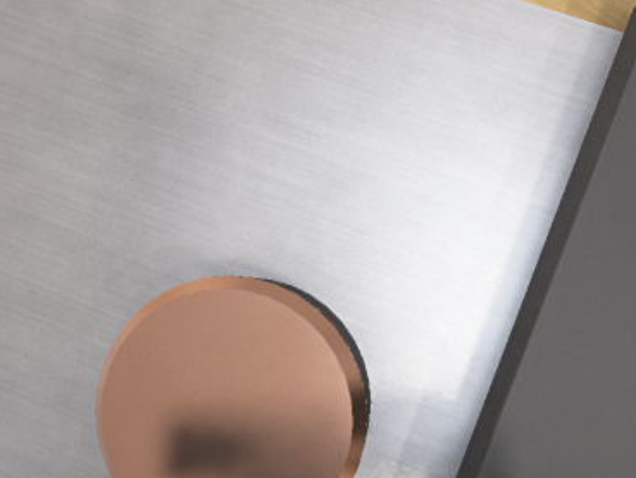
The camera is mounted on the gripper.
Operator: Which has the lower depth value, the can at (233,413) or the spot at pixel (109,50)?
Robot: The can at (233,413).
Operator: Tell me the distance from the viewpoint to the spot at pixel (343,237). (in centimetres)
Robot: 20.0 cm.
Operator: Check whether the distance from the camera to the spot at pixel (354,451) is below 10 cm. Write 1 for yes and 0 for no.
Robot: 0
Operator: Let me know whether the spot at pixel (526,428) is farther from the camera than 7 cm. Write 1 for yes and 0 for no.
Robot: 1
Operator: Give me the depth of the spot at pixel (564,249). (in centimetres)
Robot: 16.5 cm.
